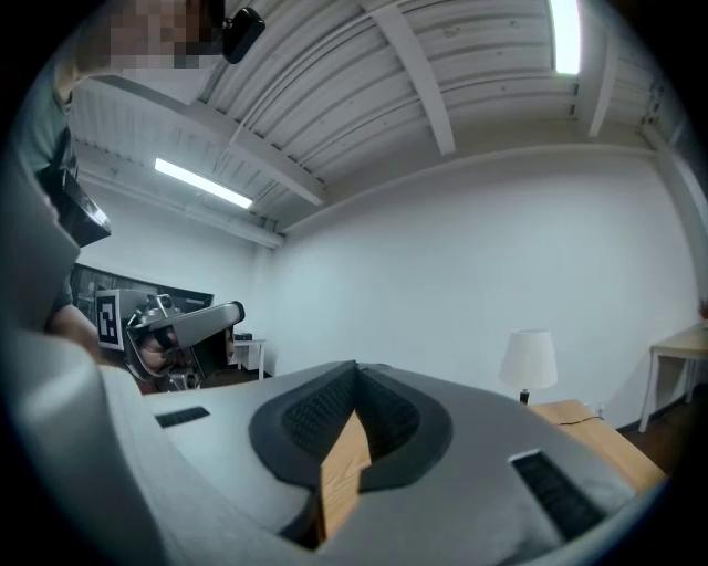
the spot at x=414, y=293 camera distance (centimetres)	123.6
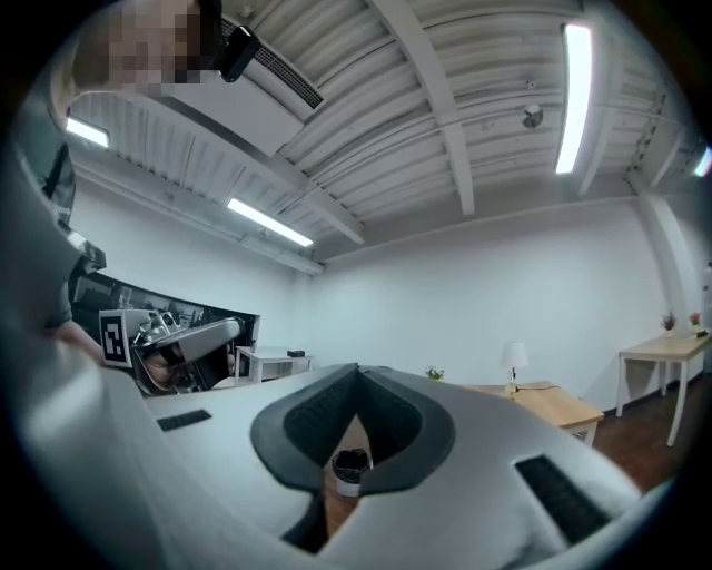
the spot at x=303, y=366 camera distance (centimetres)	272.6
